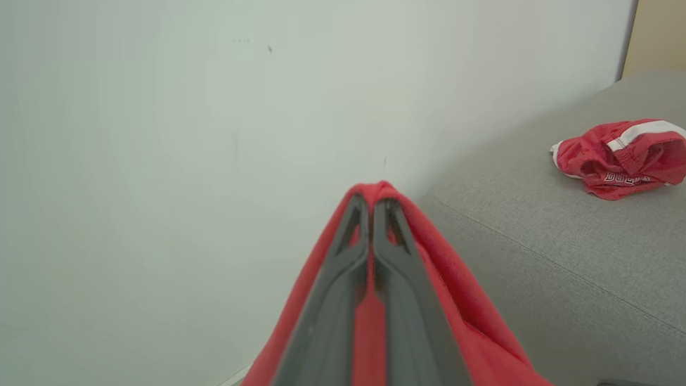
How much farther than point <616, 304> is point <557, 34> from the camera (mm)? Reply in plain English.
Close to 504 millimetres.
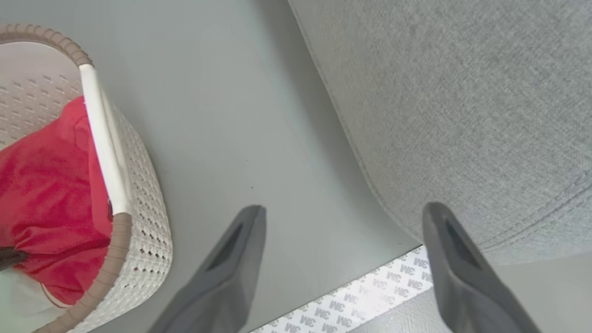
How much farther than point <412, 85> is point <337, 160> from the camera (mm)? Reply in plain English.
Close to 243 millimetres.
